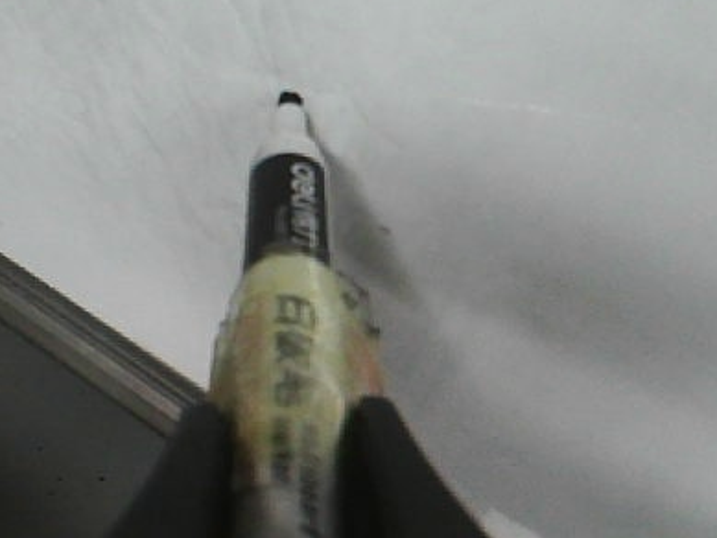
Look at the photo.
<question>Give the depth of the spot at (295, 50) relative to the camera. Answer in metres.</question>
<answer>I'd estimate 0.18 metres.</answer>
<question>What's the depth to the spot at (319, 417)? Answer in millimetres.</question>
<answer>I'd estimate 113 millimetres.</answer>
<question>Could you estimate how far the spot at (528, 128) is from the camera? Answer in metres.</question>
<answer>About 0.16 metres from the camera.</answer>
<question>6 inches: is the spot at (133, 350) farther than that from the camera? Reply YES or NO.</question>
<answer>YES</answer>
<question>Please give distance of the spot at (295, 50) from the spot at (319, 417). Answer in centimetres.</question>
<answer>~9 centimetres</answer>
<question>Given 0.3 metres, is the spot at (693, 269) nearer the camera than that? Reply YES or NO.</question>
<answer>YES</answer>
